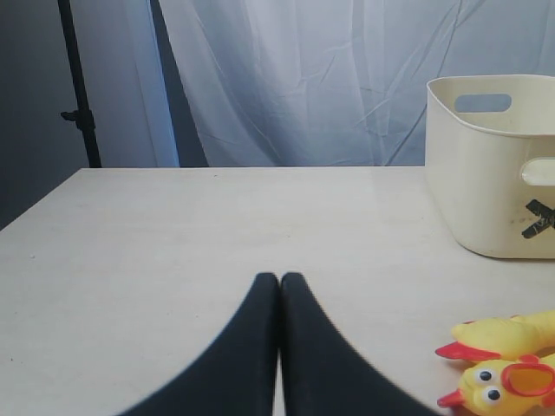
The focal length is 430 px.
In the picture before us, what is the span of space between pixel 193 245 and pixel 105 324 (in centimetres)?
13.8

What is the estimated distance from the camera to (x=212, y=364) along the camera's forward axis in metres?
0.073

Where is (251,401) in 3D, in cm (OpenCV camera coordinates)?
(-0.4, 3.0, 6.1)

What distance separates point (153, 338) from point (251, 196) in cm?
27.5

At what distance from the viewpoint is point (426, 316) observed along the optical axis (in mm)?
387

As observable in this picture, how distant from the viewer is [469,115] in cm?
61.1

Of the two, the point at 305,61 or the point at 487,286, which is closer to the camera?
the point at 487,286

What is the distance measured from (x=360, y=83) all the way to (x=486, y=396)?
0.611 metres

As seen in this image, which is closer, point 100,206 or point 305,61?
point 100,206

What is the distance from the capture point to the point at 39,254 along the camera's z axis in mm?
512

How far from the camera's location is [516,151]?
38.7 cm

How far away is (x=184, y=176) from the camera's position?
69.3 centimetres

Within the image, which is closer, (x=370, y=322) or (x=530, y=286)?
(x=370, y=322)

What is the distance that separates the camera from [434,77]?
760 millimetres

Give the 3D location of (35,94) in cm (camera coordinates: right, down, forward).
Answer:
(-60.0, -23.4, 107.1)

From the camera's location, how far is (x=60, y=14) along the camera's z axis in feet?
2.444

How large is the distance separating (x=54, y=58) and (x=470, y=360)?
1047 millimetres

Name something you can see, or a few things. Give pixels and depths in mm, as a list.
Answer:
- table (174,225): 554 mm
